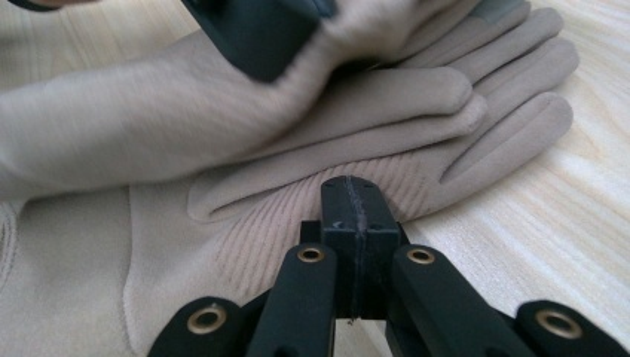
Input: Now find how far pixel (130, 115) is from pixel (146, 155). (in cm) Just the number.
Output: 1.2
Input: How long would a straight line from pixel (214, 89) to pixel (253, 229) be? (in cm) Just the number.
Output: 4.3
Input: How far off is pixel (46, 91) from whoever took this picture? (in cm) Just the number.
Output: 8.6
